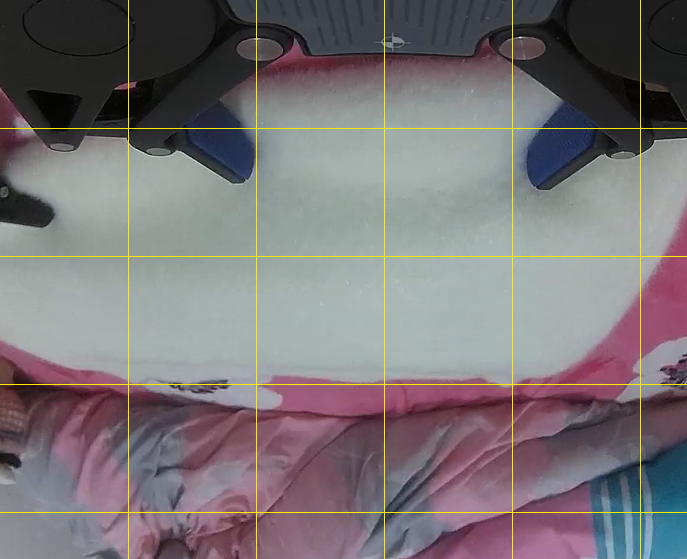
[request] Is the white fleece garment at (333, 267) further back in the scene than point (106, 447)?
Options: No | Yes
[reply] No
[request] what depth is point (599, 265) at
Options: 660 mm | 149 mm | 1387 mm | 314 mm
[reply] 149 mm
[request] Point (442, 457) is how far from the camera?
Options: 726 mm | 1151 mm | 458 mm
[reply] 458 mm
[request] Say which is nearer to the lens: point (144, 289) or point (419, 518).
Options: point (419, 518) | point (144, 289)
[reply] point (144, 289)
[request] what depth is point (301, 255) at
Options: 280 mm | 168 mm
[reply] 168 mm
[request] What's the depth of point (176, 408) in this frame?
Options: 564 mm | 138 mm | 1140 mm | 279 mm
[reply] 564 mm
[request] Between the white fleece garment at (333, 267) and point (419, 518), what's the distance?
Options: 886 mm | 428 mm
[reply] 428 mm
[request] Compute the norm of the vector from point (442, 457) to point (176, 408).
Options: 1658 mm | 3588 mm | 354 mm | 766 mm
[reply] 354 mm
